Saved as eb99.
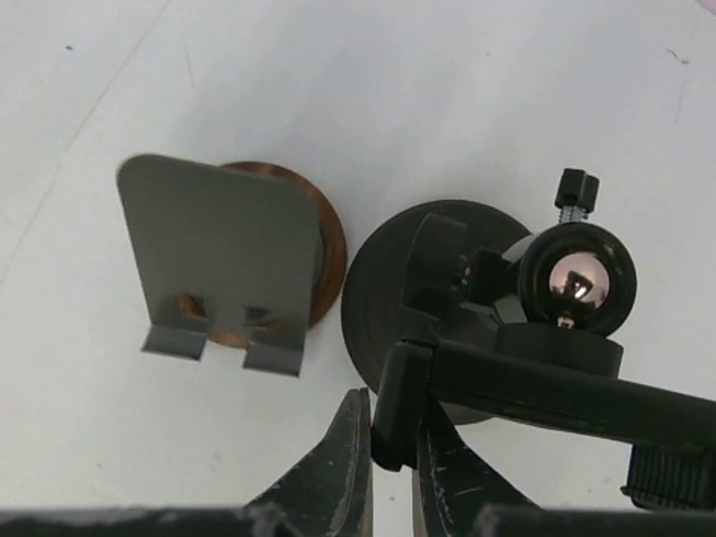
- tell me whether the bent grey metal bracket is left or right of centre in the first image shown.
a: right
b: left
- b: left
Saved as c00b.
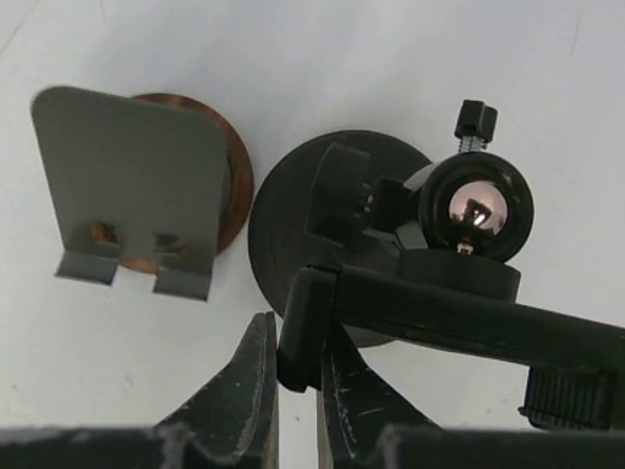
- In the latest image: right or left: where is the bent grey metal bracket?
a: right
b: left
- b: left
